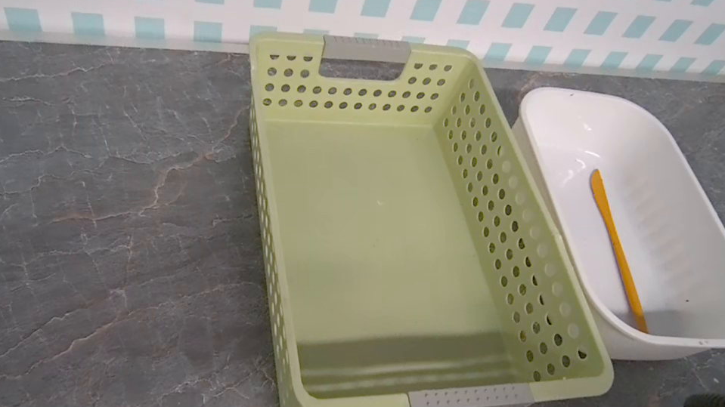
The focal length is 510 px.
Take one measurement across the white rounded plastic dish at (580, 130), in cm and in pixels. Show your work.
Real size ≈ 25.2 cm
Edges: (585, 92), (696, 352)
Size in the image = √((696 − 585)² + (352 − 92)²) = 283 px
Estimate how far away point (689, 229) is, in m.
0.460
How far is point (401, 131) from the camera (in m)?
0.505
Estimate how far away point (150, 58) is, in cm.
49.5
